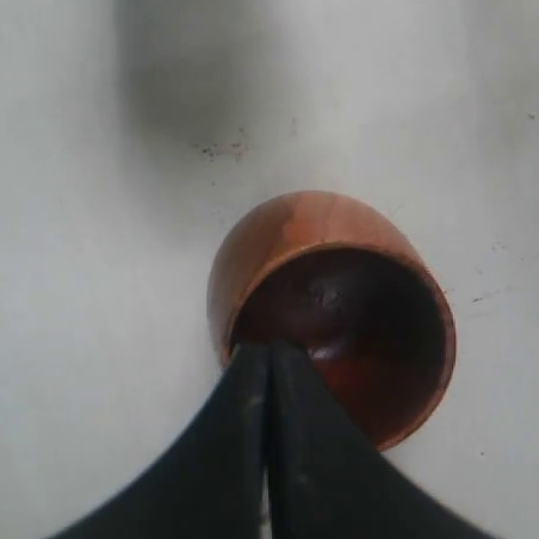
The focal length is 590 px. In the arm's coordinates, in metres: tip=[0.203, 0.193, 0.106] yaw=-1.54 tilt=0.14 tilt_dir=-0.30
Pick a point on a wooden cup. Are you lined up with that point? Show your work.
Wooden cup: at (314, 271)
Where the gripper would land: (255, 244)
Offset right in the picture: about 0.023 m
Offset up in the picture: about -0.007 m
Picture right, in the arm's axes = (cos(yaw), sin(yaw)) = (cos(-1.54), sin(-1.54)) = (0.031, -1.000)
Picture up, in the arm's axes = (-sin(yaw), cos(yaw)) = (1.000, 0.031)
Move = offset right * picture right + offset up * picture up = 0.023 * (0.031, -1.000) + (-0.007) * (1.000, 0.031) = (-0.006, -0.023) m
New position = tip + move = (0.203, 0.193) + (-0.006, -0.023) = (0.197, 0.170) m
Length of the move = sqrt((-0.006)^2 + (-0.023)^2) = 0.024 m
Lined up (within 0.02 m)? 0.024 >= 0.02, so no
